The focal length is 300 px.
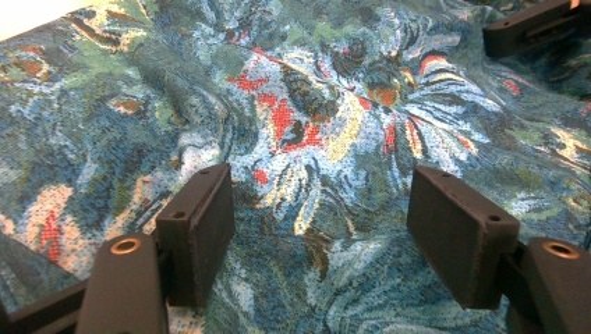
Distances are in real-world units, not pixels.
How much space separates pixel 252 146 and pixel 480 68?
15.5 cm

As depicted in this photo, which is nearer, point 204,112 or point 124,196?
point 124,196

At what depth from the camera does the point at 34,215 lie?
96 mm

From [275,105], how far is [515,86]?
0.152 meters

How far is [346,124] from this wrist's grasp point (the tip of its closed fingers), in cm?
2.9

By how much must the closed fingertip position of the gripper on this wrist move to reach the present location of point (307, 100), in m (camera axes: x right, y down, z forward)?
(-0.004, -0.035, 0.013)

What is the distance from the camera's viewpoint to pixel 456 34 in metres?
0.185

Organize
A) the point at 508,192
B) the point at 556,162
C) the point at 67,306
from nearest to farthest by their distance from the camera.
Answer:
the point at 67,306, the point at 508,192, the point at 556,162

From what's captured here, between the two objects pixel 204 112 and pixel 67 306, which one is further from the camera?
pixel 204 112

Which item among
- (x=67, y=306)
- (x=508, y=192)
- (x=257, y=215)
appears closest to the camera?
(x=67, y=306)

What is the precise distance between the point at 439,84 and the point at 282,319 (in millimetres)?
147

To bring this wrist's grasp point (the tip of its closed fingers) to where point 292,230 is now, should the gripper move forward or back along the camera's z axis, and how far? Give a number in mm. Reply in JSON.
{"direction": "back", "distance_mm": 22}

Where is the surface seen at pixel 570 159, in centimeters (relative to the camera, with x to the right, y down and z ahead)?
(13.8, -0.4, 15.0)

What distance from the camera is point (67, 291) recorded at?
0.062m

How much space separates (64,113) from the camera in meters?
0.115

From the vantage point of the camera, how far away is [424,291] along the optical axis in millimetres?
87

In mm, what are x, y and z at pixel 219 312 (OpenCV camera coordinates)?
(-20, 38, 79)

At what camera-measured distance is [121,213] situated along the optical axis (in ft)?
0.323

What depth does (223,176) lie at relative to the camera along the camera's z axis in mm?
86

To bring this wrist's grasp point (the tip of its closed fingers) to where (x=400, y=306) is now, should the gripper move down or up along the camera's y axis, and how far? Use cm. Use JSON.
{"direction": "down", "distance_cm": 3.2}

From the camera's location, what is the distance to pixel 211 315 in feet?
0.256

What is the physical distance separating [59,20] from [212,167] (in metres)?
0.120

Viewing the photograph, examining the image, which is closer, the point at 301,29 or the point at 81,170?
the point at 81,170

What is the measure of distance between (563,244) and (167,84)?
143mm

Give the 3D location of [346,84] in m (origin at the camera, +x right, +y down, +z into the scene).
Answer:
(0.026, -0.043, 0.156)

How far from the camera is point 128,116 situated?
0.117 m

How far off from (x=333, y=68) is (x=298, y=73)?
24mm
